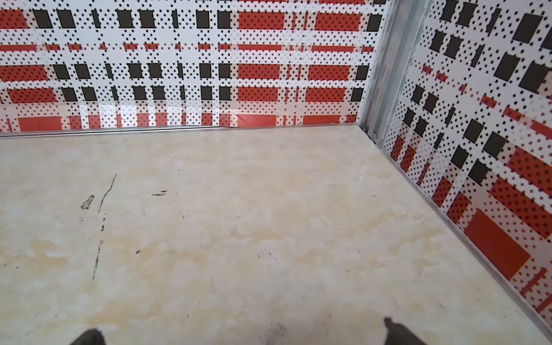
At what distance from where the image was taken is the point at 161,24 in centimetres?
39.8

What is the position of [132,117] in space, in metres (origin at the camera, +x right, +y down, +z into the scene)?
(-0.237, -0.084, 0.445)

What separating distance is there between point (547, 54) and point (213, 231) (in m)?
0.344

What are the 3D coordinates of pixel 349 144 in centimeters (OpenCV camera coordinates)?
(10.8, -3.8, 45.9)

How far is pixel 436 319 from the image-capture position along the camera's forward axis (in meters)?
0.233

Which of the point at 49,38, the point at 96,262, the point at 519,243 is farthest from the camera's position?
the point at 49,38

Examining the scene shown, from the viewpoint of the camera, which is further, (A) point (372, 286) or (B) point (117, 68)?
(B) point (117, 68)

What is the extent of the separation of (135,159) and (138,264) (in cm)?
19.7

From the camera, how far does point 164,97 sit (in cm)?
44.8

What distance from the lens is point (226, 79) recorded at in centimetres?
45.6

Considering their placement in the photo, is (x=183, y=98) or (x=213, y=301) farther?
(x=183, y=98)

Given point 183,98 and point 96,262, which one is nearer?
point 96,262

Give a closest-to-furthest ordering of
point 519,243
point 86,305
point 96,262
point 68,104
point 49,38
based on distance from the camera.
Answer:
point 86,305 → point 96,262 → point 519,243 → point 49,38 → point 68,104

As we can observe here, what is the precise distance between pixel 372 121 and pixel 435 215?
22.7 cm

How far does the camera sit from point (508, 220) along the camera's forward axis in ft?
1.089

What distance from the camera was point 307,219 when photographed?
0.312m

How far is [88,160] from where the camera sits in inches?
14.95

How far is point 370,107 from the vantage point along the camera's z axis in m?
0.522

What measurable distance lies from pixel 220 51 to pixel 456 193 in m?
0.368

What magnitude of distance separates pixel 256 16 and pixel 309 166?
21.6 centimetres

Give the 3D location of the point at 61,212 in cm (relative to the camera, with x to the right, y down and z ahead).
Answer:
(-24.0, 4.1, 28.6)

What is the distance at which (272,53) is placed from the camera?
1.490 ft

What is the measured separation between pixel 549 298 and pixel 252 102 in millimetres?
407
